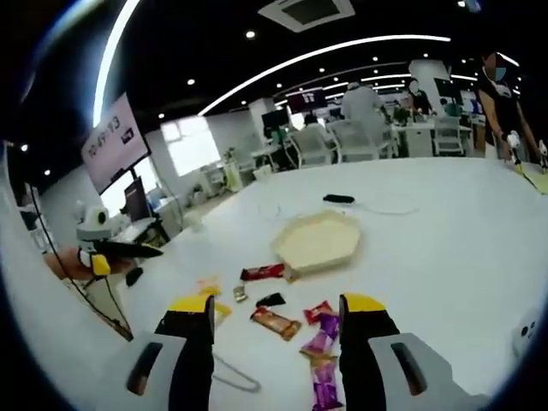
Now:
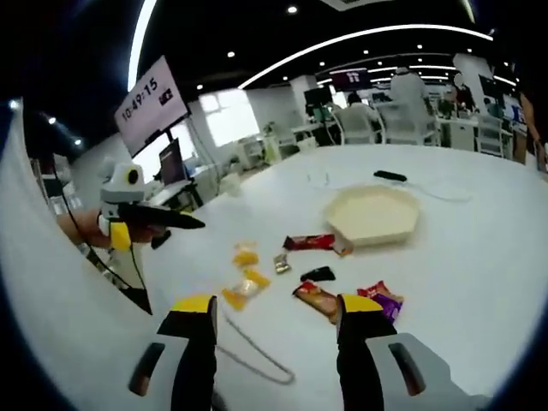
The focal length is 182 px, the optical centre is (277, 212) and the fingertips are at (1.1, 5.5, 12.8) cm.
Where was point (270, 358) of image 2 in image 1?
[237, 370]
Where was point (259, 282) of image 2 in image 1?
[222, 311]
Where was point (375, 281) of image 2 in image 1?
[320, 301]
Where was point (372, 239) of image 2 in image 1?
[315, 265]
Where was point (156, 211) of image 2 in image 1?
[125, 245]
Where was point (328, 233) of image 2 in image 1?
[278, 262]
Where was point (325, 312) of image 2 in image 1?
[278, 331]
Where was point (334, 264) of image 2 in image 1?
[284, 290]
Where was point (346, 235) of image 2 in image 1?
[291, 264]
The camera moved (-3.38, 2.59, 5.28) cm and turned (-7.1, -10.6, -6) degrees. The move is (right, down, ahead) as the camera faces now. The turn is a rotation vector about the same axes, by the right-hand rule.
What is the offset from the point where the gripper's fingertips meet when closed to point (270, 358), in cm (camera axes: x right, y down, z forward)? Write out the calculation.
Match in image 1: (237, 370)
Lens distortion: too large to triangulate
Depth ≈ 16.9 cm
Right of the camera ≈ -0.8 cm
Down from the camera ≈ 17.8 cm
From the fingertips = (right, down, depth) - fingertips = (-0.8, 17.8, 16.9) - (1.1, 5.5, 12.8) = (-1.9, 12.3, 4.1) cm
Would closing now pinch that exact spot? no
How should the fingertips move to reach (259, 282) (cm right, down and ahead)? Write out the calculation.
Match in image 1: (222, 311)
Lens distortion: too large to triangulate
Depth ≈ 28.4 cm
Right of the camera ≈ -3.0 cm
Down from the camera ≈ 11.6 cm
From the fingertips = (right, down, depth) - fingertips = (-3.0, 11.6, 28.4) - (1.1, 5.5, 12.8) = (-4.1, 6.1, 15.6) cm
Would closing now pinch that exact spot? no
